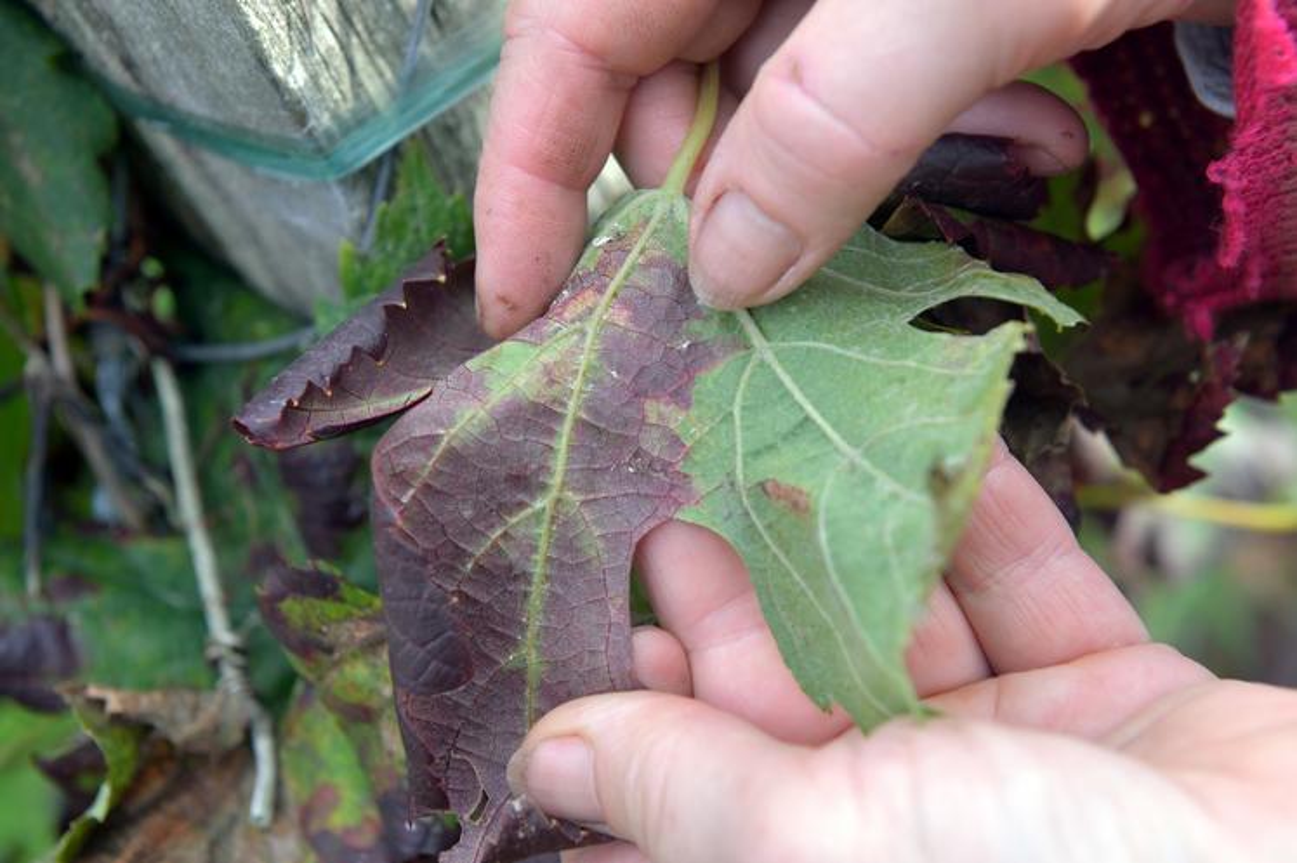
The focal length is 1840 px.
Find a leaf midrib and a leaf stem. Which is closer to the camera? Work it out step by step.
Leaf midrib: at (563, 464), depth ≈ 24.3 cm
Leaf stem: at (214, 591), depth ≈ 30.7 cm
Comparison: 24.3 < 30.7
Answer: leaf midrib
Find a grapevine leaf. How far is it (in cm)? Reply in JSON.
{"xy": [624, 467], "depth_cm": 24.2}
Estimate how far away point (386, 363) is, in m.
0.245
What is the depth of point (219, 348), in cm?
32.0
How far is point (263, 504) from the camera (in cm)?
31.7
